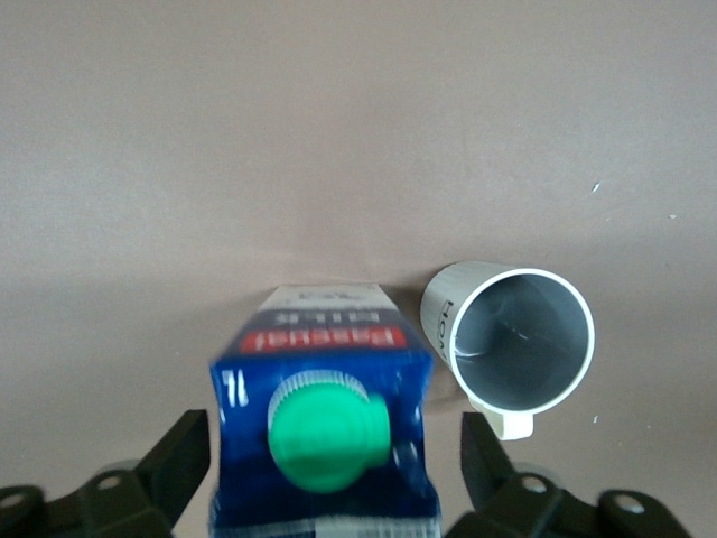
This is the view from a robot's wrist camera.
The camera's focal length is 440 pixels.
How far back from the lens is point (x=173, y=75) in inches? 11.9 inches
Would you say point (x=615, y=19) or point (x=280, y=300) is farther from the camera? Point (x=615, y=19)
How far back from the lens is point (x=254, y=333) in inches? 6.5 inches
Tell me how far into the scene point (x=420, y=144) sits, measured from the camera. [inches] 12.5 inches
Could you figure out which of point (x=212, y=389) and point (x=510, y=471) is farther away? Point (x=212, y=389)
